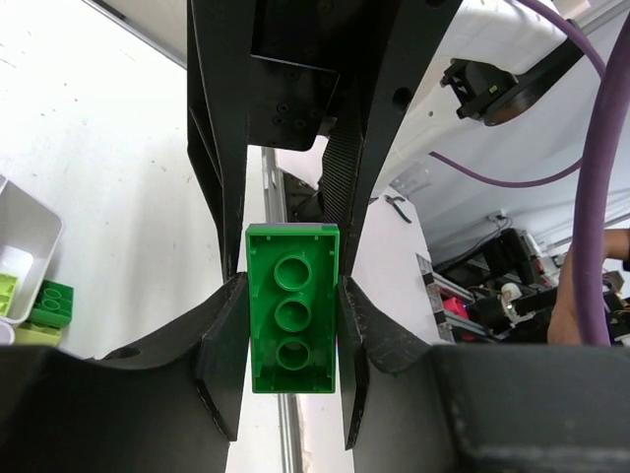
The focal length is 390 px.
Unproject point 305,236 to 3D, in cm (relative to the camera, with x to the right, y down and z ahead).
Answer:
(-0.1, -0.1, 13.4)

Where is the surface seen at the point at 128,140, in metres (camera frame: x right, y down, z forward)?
(-0.230, -0.128, 0.492)

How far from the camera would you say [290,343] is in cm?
14.4

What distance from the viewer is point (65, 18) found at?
50.5 cm

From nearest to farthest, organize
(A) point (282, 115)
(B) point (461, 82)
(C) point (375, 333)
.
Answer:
(C) point (375, 333)
(A) point (282, 115)
(B) point (461, 82)

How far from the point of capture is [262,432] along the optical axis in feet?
1.47

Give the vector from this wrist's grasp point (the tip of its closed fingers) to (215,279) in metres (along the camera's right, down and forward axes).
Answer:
(-0.114, 0.033, 0.348)

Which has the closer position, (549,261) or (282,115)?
(282,115)

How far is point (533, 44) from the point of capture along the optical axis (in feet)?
1.15

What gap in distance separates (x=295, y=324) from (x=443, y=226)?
2.66m

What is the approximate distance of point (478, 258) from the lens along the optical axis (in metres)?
2.56

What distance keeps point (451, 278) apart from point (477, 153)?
1601 mm

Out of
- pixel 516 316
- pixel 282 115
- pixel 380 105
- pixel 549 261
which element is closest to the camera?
pixel 380 105

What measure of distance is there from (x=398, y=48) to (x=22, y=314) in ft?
0.96

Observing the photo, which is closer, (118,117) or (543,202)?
(118,117)

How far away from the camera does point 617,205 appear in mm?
2599

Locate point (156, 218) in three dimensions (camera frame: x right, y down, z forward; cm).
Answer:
(-18.5, -2.7, 47.1)

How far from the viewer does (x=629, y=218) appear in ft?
8.97

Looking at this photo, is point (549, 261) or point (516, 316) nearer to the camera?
point (516, 316)

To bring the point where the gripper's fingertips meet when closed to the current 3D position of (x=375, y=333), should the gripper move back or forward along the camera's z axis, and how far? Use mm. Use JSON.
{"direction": "back", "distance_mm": 62}

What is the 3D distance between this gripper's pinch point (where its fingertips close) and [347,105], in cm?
7.7

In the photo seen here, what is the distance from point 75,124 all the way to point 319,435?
48.6 centimetres

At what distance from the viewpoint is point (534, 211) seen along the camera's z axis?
259.3cm

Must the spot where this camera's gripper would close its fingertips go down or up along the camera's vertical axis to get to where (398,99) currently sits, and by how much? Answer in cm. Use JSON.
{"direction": "up", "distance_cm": 6.9}

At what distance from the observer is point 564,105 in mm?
1046

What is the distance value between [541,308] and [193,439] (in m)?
1.30

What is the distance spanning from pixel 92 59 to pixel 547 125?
3.787 feet
